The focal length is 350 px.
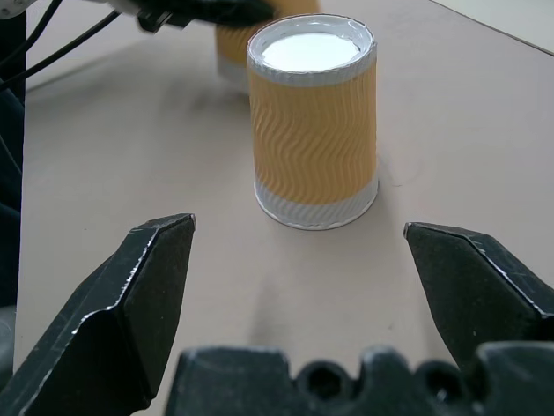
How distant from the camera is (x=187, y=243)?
9.6 centimetres

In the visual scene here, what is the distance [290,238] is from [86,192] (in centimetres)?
14.0

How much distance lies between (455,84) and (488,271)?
24.3 centimetres

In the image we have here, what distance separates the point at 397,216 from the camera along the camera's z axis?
0.188 metres

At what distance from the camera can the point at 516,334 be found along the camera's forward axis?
2.46 inches

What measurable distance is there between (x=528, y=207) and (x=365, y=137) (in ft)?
0.320

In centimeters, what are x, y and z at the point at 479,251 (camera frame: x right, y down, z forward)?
(4.2, 0.9, 7.2)

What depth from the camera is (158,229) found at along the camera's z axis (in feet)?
0.255

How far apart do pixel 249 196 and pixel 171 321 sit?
0.135 meters

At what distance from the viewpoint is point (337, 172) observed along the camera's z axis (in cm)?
16.9

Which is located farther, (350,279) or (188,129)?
(188,129)

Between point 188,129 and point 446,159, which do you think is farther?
point 188,129

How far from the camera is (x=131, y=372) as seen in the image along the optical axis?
0.207 ft

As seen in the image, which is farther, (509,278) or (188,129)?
(188,129)

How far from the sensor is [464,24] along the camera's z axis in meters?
0.328

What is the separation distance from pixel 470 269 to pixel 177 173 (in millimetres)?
193

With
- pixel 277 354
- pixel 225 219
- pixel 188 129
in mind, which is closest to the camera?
pixel 277 354

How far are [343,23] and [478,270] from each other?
5.27 inches

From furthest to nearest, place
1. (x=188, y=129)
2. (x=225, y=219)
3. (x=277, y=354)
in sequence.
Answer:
(x=188, y=129) → (x=225, y=219) → (x=277, y=354)

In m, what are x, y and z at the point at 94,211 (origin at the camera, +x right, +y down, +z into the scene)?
(-0.113, 0.002, 0.214)

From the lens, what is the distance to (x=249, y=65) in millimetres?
155

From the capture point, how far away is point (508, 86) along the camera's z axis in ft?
0.839

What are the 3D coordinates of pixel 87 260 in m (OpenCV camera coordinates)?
(-0.104, 0.029, 0.189)
